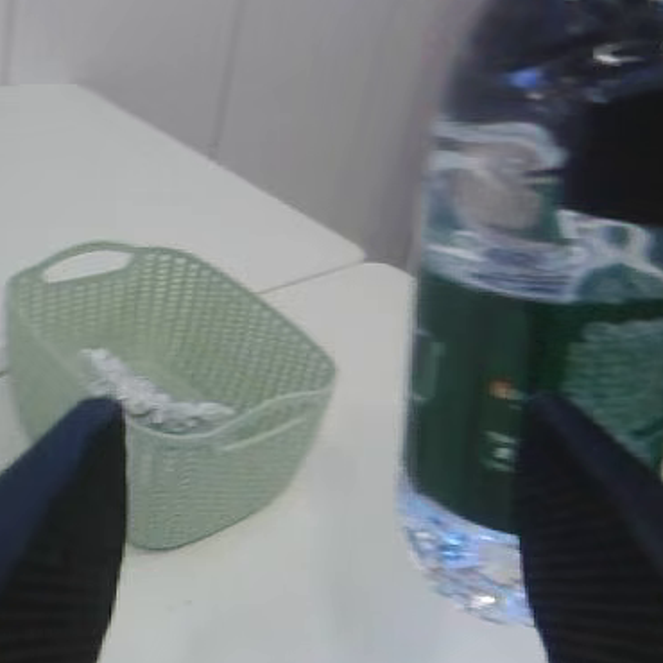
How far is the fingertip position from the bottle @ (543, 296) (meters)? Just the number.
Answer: 0.062
